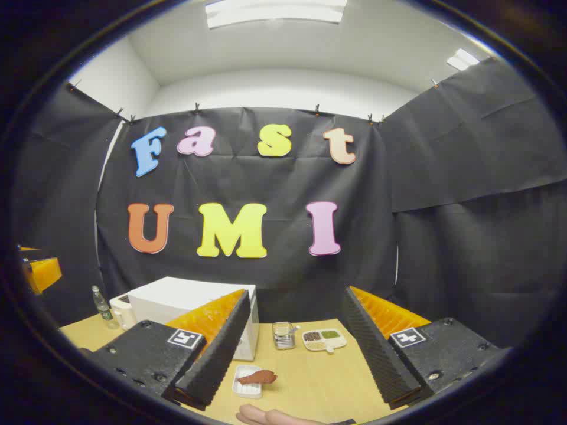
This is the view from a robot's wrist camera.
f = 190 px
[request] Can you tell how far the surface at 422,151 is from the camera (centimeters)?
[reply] I'd say 77.1 centimeters.
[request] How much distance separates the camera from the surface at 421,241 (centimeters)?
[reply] That's 77.4 centimeters.
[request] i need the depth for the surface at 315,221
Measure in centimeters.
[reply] It's roughly 96.5 centimeters from the lens.
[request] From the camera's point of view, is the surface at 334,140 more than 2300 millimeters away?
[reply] No
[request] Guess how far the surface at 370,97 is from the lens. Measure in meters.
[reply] I'd estimate 1.633 meters.
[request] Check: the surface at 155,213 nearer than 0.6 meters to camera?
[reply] No
